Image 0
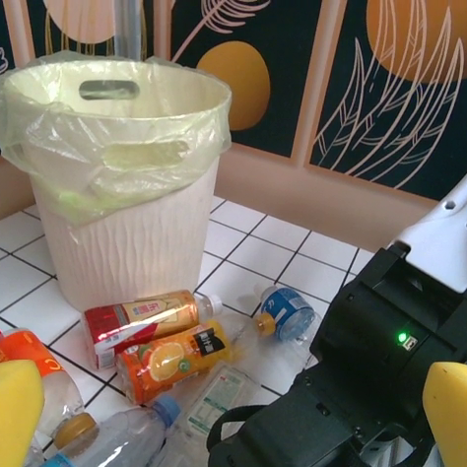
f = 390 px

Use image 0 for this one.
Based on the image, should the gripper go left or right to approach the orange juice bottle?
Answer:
left
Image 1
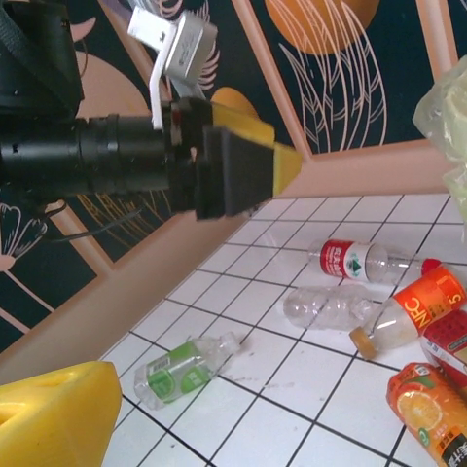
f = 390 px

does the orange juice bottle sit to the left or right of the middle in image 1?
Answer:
right
